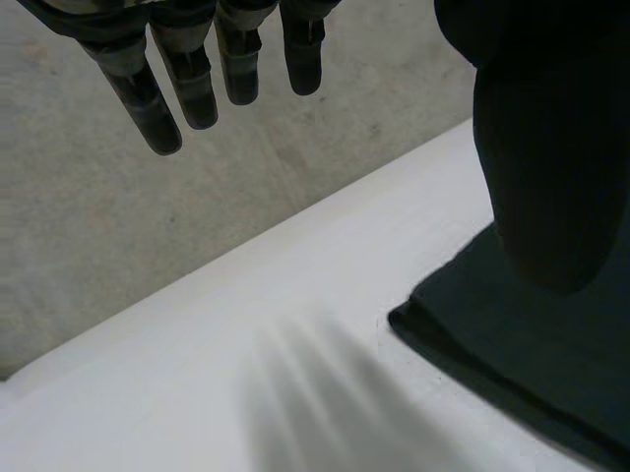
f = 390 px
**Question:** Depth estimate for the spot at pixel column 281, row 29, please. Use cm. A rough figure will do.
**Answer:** The camera is 68 cm from the spot at pixel column 281, row 29.

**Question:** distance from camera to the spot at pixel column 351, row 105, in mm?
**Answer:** The camera is 749 mm from the spot at pixel column 351, row 105.

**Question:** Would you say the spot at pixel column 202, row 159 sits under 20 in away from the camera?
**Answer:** no

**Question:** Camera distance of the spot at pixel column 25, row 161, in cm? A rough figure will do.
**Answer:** Roughly 59 cm.

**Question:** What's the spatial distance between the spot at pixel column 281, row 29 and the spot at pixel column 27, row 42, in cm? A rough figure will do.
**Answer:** Close to 39 cm.

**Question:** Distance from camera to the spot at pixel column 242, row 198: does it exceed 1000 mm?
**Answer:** no

